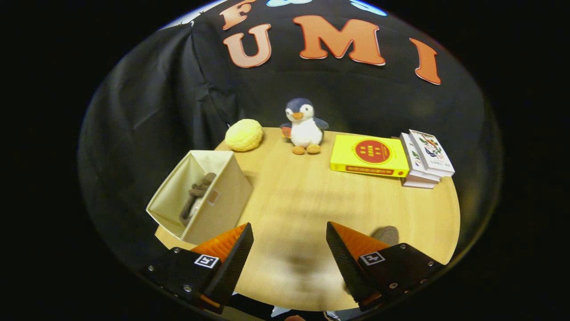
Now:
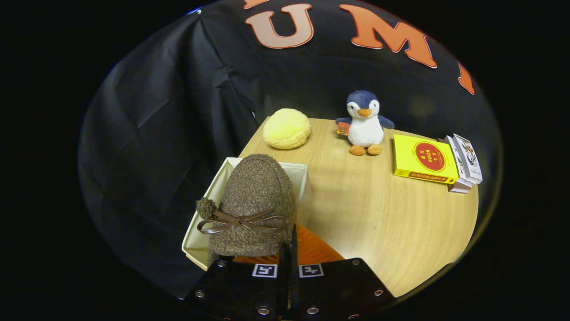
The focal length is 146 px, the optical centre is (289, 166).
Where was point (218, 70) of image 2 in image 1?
[200, 86]
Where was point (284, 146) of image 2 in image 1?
[239, 147]
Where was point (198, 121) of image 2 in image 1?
[182, 129]
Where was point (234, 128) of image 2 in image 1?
[211, 137]
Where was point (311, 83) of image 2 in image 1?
[273, 97]
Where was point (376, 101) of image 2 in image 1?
[308, 106]
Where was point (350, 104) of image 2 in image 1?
[286, 110]
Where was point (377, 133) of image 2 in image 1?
[313, 133]
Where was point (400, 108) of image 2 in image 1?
[350, 112]
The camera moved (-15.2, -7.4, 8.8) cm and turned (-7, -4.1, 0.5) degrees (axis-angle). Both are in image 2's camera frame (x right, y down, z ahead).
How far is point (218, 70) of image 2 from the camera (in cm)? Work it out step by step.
In image 1: (200, 86)
Lens distortion: too large to triangulate
Depth by eye ≈ 58.9 cm
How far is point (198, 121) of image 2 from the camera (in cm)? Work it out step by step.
In image 1: (182, 129)
Lens distortion: too large to triangulate
Depth by eye ≈ 74.0 cm
